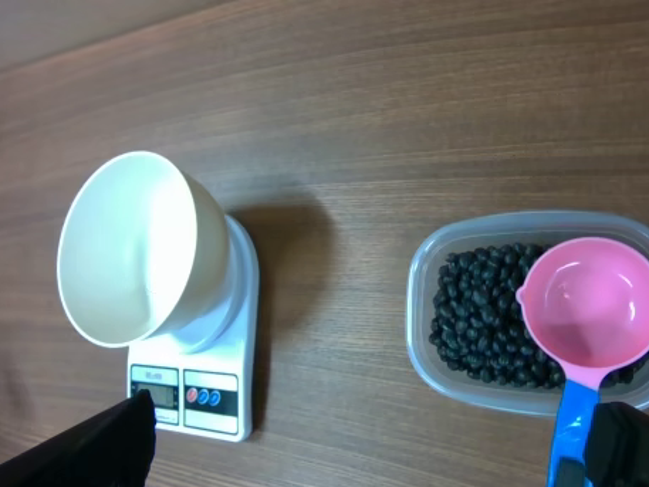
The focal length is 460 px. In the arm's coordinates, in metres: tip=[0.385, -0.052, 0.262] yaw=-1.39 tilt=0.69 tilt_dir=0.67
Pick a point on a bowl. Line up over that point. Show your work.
Bowl: at (546, 227)
Spot straight below the gripper: (502, 364)
Offset right in the picture ~ 0.031 m
Offset up in the picture ~ 0.085 m
Picture right, in the arm's axes = (cos(yaw), sin(yaw)) = (cos(-1.39), sin(-1.39)) = (0.180, -0.984)
Picture up, in the arm's axes = (-sin(yaw), cos(yaw)) = (0.984, 0.180)
Move = offset right * picture right + offset up * picture up = 0.031 * (0.180, -0.984) + 0.085 * (0.984, 0.180) = (0.089, -0.015) m
Goal = tip + move = (0.385, -0.052) + (0.089, -0.015) = (0.474, -0.067) m
Distance to move = sqrt(0.089**2 + (-0.015)**2) = 0.090 m
Lined up before the move (within 0.02 m)? 0.090 >= 0.02, so no
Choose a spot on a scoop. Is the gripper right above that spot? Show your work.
Scoop: at (590, 296)
Spot straight below the gripper: (502, 364)
Offset right in the picture ~ 0.054 m
Offset up in the picture ~ 0.042 m
Picture right, in the arm's axes = (cos(yaw), sin(yaw)) = (cos(-1.39), sin(-1.39)) = (0.180, -0.984)
Picture up, in the arm's axes = (-sin(yaw), cos(yaw)) = (0.984, 0.180)
Move = offset right * picture right + offset up * picture up = 0.054 * (0.180, -0.984) + 0.042 * (0.984, 0.180) = (0.051, -0.046) m
Goal = tip + move = (0.385, -0.052) + (0.051, -0.046) = (0.436, -0.098) m
Distance to move = sqrt(0.051**2 + (-0.046)**2) = 0.069 m
Lined up (within 0.02 m)? 0.069 >= 0.02, so no
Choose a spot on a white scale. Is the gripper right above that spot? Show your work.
White scale: at (192, 364)
Spot straight below the gripper: (502, 364)
Offset right in the picture ~ -0.293 m
Offset up in the picture ~ -0.012 m
Picture right, in the arm's axes = (cos(yaw), sin(yaw)) = (cos(-1.39), sin(-1.39)) = (0.180, -0.984)
Picture up, in the arm's axes = (-sin(yaw), cos(yaw)) = (0.984, 0.180)
Move = offset right * picture right + offset up * picture up = -0.293 * (0.180, -0.984) + (-0.012) * (0.984, 0.180) = (-0.065, 0.286) m
Goal = tip + move = (0.385, -0.052) + (-0.065, 0.286) = (0.320, 0.234) m
Distance to move = sqrt((-0.065)**2 + 0.286**2) = 0.293 m
Lined up (within 0.02 m)? 0.293 >= 0.02, so no
